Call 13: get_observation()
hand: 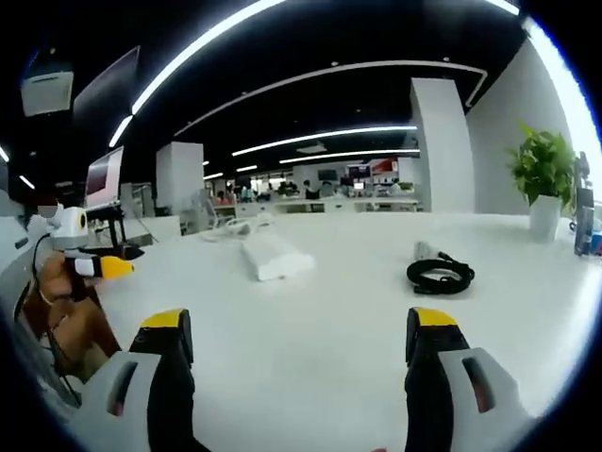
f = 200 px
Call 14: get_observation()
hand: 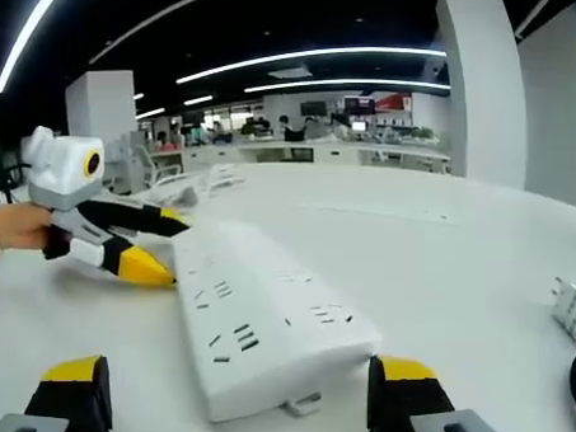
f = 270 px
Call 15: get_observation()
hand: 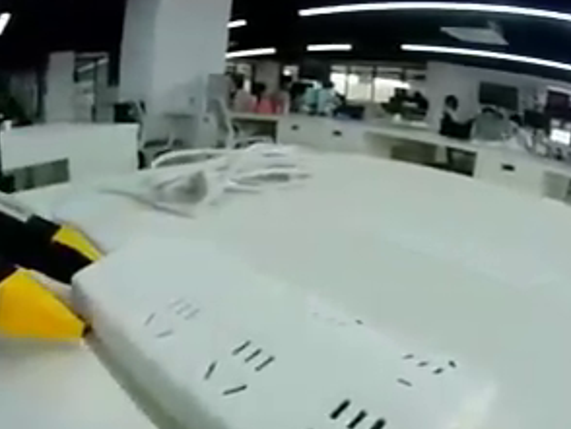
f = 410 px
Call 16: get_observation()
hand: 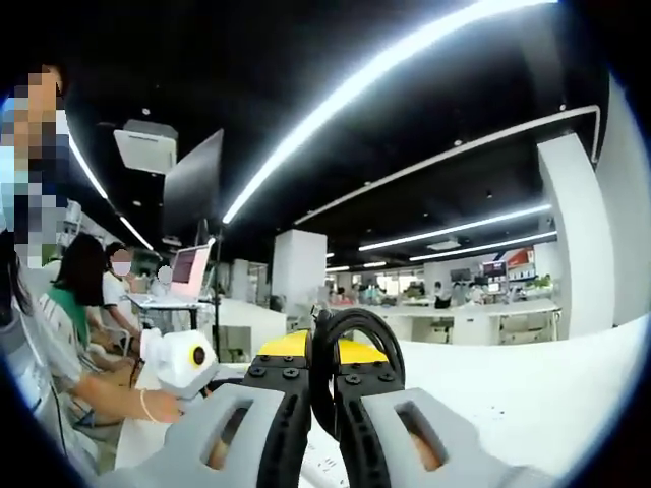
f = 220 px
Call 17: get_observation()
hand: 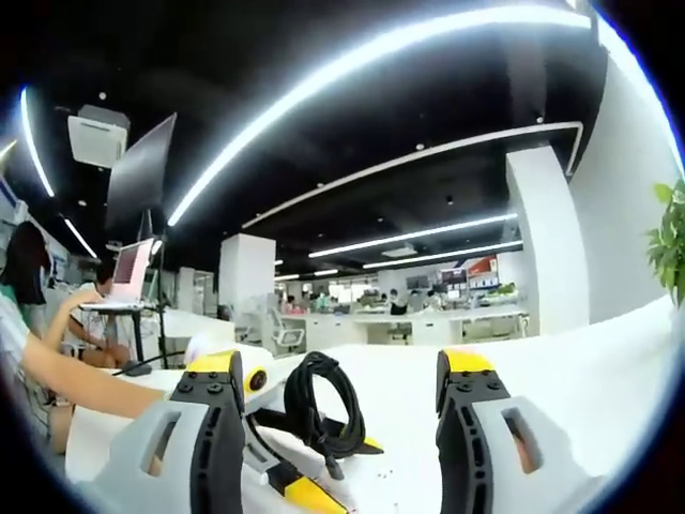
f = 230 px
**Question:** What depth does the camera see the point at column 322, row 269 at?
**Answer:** The camera is 5.54 m from the point at column 322, row 269.

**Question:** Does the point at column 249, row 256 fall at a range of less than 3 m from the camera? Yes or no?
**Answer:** No.

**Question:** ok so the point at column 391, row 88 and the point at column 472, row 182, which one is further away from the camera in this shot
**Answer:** The point at column 472, row 182.

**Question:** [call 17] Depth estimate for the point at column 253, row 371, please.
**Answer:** Maybe 0.18 m.

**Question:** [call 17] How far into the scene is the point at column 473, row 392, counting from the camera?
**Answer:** I'd say 0.06 m.

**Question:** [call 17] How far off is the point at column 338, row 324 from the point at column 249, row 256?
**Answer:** It comes to 2.95 m.

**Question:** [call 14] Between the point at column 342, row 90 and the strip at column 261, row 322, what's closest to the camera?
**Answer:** The strip at column 261, row 322 is closer to the camera.

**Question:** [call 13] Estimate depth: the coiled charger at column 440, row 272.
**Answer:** It's 0.25 m away.

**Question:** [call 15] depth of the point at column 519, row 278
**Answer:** That's 0.31 m.

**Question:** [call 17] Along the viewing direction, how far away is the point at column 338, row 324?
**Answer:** Maybe 2.99 m.

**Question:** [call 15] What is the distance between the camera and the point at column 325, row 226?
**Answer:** It's roughly 0.42 m from the lens.

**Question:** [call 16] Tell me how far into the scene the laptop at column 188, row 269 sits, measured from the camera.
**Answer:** 0.82 m or so.

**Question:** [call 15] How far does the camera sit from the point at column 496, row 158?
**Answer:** About 2.09 m from the camera.

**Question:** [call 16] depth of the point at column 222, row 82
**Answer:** Looks like 1.66 m.

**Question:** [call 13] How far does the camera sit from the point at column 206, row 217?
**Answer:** About 3.72 m.

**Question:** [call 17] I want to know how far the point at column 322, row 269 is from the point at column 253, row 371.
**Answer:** About 5.38 m apart.

